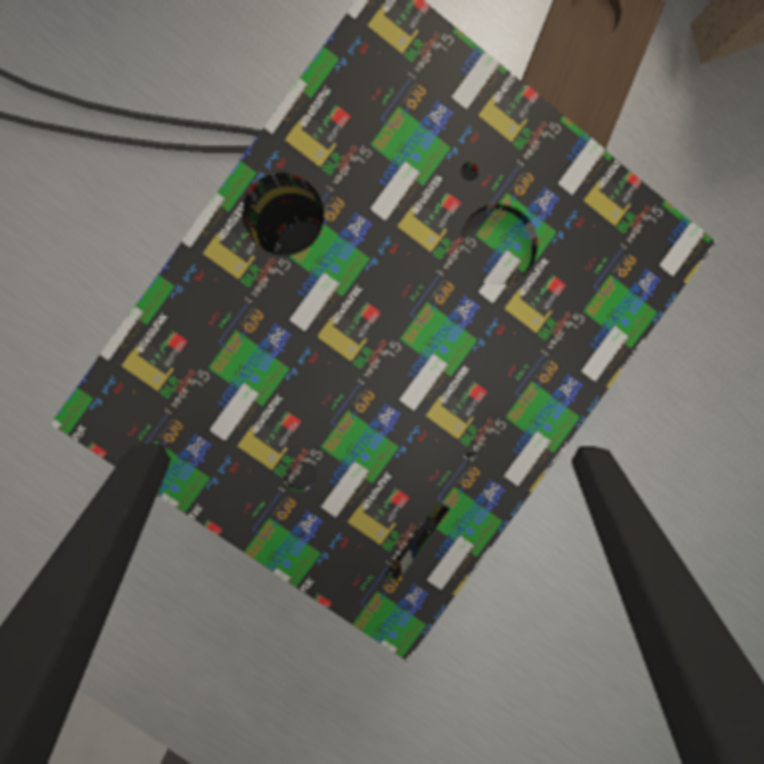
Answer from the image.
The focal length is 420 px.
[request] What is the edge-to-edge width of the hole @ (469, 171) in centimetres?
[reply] 0.7
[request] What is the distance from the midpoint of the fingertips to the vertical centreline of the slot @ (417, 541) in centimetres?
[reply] 5.0
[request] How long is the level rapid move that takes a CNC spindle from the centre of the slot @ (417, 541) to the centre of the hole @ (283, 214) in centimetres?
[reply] 13.4
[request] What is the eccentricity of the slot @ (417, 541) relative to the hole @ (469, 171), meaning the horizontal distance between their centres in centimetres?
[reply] 14.3
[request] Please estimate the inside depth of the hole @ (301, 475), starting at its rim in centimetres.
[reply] 0.3
